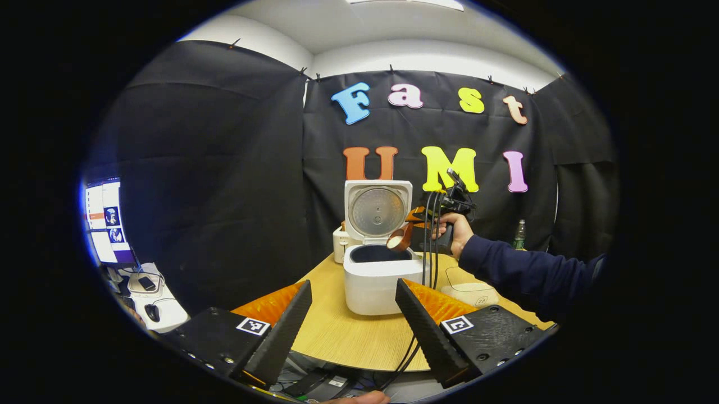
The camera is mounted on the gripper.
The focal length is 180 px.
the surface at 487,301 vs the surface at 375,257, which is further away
surface at 375,257
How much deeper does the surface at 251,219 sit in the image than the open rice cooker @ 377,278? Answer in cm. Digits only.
41.6
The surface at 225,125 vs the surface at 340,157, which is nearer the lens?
surface at 225,125
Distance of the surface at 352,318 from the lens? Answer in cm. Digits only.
38.0
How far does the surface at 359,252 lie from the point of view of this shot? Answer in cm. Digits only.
57.0
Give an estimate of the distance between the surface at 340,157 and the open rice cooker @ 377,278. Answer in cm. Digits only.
84.8
